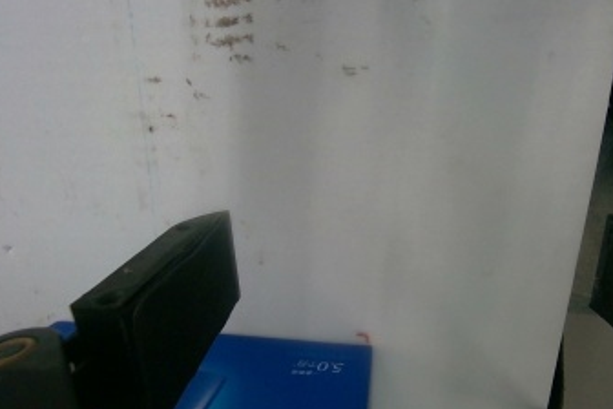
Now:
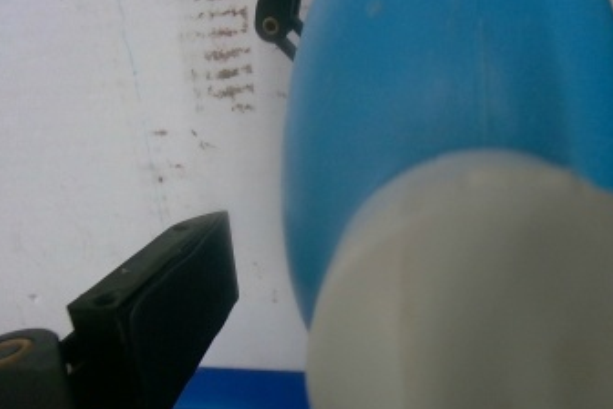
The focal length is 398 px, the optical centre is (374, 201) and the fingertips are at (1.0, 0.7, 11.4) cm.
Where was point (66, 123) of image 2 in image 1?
[55, 64]
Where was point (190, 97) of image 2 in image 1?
[187, 44]
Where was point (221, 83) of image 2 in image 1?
[220, 31]
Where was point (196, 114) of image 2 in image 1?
[192, 62]
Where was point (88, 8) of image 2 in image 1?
out of view
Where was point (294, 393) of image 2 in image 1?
[279, 359]
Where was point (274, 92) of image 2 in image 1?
[274, 43]
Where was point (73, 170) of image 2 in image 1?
[59, 115]
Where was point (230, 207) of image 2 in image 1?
[221, 161]
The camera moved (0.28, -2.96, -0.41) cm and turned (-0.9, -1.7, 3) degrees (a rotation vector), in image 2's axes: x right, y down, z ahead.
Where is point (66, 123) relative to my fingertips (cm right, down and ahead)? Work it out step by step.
Same point in image 1: (55, 64)
Lens distortion: small
Without the rotation = (55, 64) rotated by (0.9, 1.7, -3) degrees = (66, 77)
Parallax in y = 77 - 123 = -46 px
Pixels from centre = 77 - 201 = -124 px
Depth = (focal length * move down - pixels from centre * move ahead) / parallax = (398 * (-2.96) - (-124) * (-0.41)) / (-46) = (-1178.08 - 50.84) / (-46) = -1228.92 / (-46) = 26.7 cm
Right of the camera ~ -20.9 cm
Down from the camera ~ -5.3 cm
Offset = (right, down, depth) - fingertips = (-20.9, -5.3, 26.7) - (1.0, 0.7, 11.4) = (-21.9, -6.0, 15.3) cm
Between the fingers? no
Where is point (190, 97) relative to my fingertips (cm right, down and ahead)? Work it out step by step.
Same point in image 1: (187, 44)
Lens distortion: small
Without the rotation = (187, 44) rotated by (0.9, 1.7, -3) degrees = (192, 49)
Parallax in y = 49 - 97 = -48 px
Pixels from centre = 49 - 201 = -152 px
Depth = (focal length * move down - pixels from centre * move ahead) / parallax = (398 * (-2.96) - (-152) * (-0.41)) / (-48) = (-1178.08 - 62.32) / (-48) = -1240.4 / (-48) = 25.8 cm
Right of the camera = (x - centre x) * depth / focal length = (190 - 374) * 25.8 / 398 = -11.9 cm
Down from the camera = (y - centre y) * depth / focal length = (97 - 201) * 25.8 / 398 = -6.7 cm
Offset = (right, down, depth) - fingertips = (-11.9, -6.7, 25.8) - (1.0, 0.7, 11.4) = (-12.9, -7.4, 14.4) cm
Between the fingers? no
